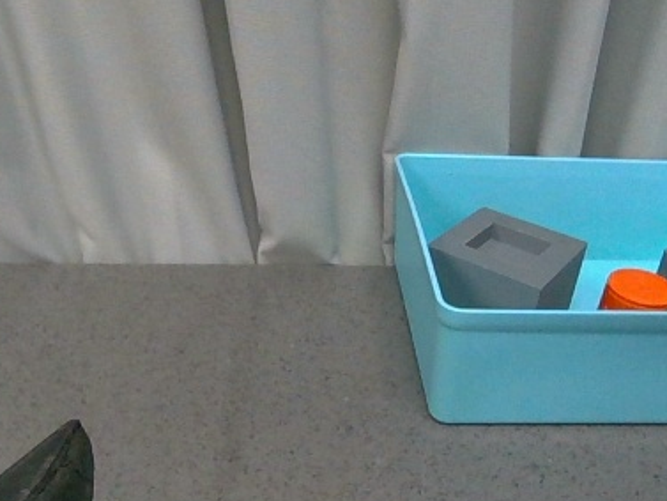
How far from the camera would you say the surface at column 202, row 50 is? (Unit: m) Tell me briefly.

Its depth is about 0.562 m.

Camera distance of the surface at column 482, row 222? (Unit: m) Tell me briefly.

It's 0.560 m away.

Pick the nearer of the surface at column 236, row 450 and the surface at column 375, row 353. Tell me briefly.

That would be the surface at column 236, row 450.

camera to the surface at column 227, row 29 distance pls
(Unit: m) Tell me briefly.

The camera is 0.565 m from the surface at column 227, row 29.

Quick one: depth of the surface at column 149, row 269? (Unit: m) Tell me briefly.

Somewhere near 0.644 m.

